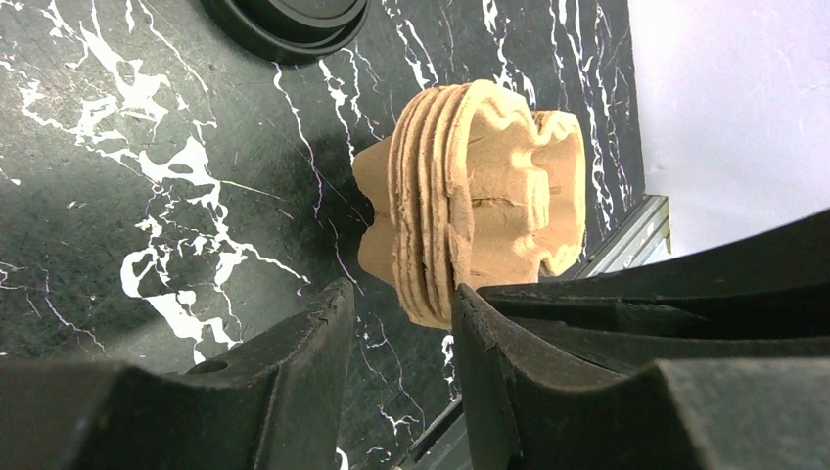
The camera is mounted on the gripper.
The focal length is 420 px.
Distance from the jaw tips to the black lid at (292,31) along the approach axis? ~0.116 meters
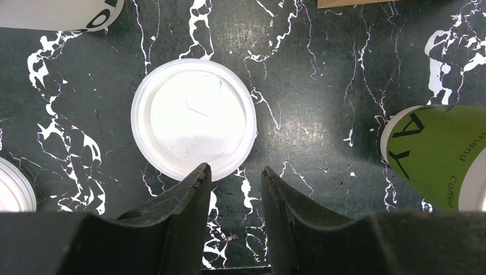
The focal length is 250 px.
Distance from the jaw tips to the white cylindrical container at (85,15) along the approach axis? ~0.072 meters
